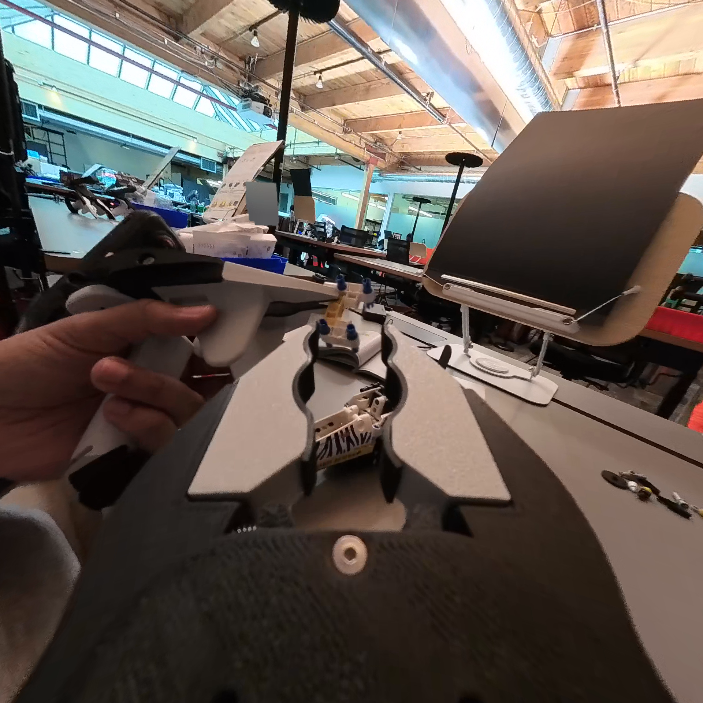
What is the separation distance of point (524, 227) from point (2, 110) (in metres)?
0.90

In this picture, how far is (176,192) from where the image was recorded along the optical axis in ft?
16.07

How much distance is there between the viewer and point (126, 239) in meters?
0.21

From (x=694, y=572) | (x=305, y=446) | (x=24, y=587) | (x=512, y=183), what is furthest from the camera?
(x=512, y=183)

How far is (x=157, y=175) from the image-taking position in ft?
6.31

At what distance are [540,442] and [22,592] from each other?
0.46 meters

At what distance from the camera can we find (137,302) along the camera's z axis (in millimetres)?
150

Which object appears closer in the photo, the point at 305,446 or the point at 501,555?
the point at 501,555

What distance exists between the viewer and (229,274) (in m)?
0.16

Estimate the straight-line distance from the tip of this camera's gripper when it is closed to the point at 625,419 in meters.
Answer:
0.58

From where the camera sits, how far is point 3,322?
0.69 meters

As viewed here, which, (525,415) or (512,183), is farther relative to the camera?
(512,183)

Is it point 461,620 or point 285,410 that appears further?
point 285,410

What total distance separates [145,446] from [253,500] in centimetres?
12.5

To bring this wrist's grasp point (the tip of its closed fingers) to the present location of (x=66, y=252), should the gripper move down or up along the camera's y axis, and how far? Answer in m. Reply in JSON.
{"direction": "up", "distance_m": 0.198}

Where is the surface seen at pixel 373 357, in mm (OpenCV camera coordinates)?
(37, 10, 502)

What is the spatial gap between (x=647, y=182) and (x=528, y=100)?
413.4 cm

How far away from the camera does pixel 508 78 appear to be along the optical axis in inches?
116.97

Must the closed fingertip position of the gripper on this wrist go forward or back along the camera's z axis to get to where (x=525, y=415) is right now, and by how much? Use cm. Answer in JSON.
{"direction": "forward", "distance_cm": 28.2}

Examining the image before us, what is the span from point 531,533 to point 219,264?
0.556 ft

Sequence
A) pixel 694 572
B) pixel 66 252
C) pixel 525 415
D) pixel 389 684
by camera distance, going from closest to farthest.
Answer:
pixel 389 684
pixel 694 572
pixel 525 415
pixel 66 252

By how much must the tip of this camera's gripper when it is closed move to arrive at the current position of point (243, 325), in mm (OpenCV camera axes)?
(-57, 0, 5)

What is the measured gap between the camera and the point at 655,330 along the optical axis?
4.301ft

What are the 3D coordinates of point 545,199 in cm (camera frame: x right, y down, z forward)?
(32.6, -25.5, 49.5)

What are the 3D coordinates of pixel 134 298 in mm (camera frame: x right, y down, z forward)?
(-121, -29, 164)

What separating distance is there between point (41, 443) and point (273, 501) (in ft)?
0.52

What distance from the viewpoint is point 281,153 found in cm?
158.5
